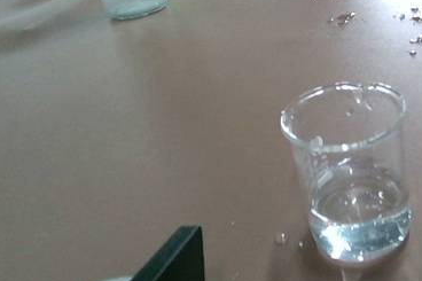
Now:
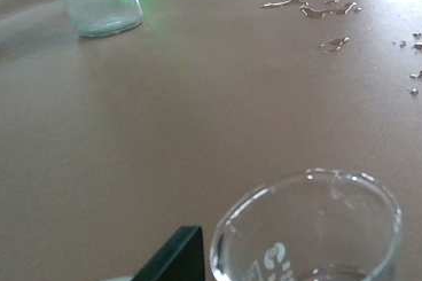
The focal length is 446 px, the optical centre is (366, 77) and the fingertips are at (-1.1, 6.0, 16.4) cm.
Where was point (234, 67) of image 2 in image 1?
[255, 39]
